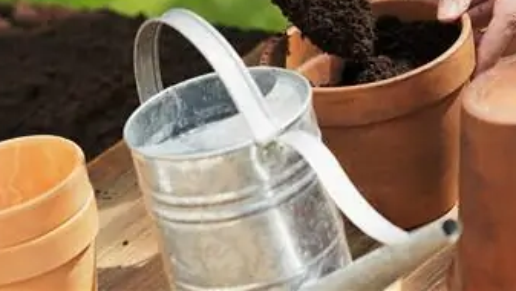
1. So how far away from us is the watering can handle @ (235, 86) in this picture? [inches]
~54.1 in.
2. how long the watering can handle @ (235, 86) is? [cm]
~21.2 cm.
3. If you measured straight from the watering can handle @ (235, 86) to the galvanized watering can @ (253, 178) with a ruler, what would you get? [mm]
~71 mm.
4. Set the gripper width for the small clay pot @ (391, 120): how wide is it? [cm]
~16.2 cm.
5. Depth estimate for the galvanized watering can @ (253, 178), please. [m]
~1.413 m.
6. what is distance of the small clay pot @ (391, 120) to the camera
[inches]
~62.1 in.
